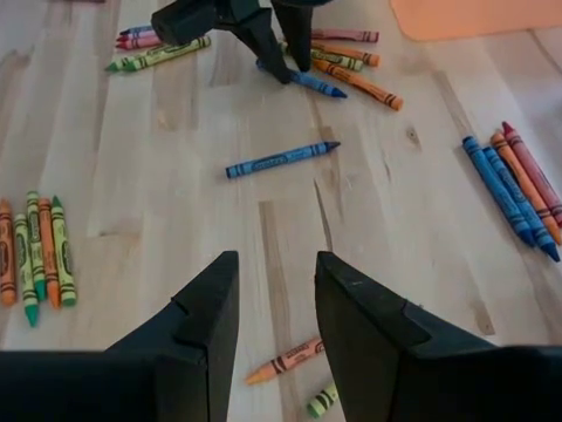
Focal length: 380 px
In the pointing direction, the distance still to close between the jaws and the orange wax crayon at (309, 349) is 3.3 inches.
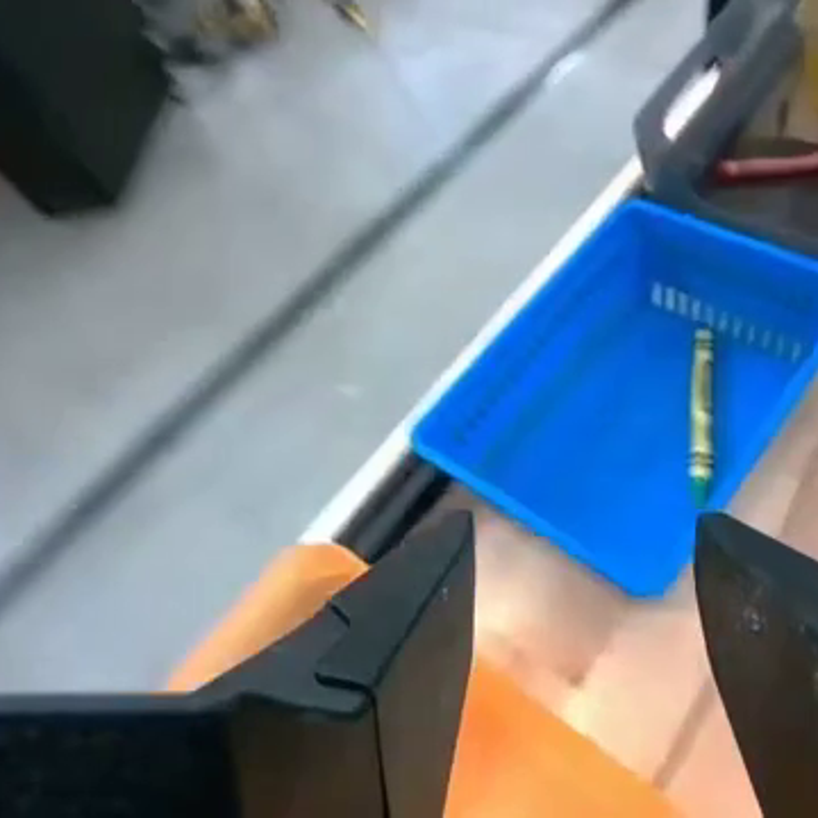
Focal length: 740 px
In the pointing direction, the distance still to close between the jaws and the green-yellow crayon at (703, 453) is 7.2 inches.
